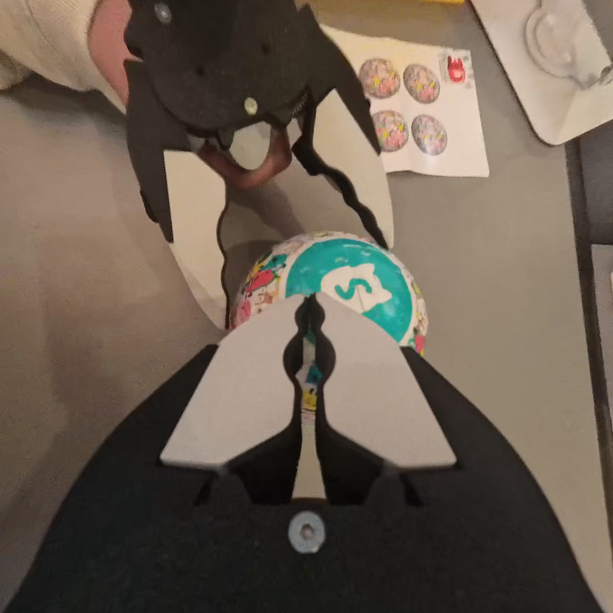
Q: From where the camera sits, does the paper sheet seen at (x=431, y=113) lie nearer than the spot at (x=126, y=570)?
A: No
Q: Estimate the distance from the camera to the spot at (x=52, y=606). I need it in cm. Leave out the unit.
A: 4.3
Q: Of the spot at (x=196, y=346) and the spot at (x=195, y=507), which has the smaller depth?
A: spot at (x=195, y=507)
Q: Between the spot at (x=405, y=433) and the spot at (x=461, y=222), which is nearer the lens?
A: spot at (x=405, y=433)
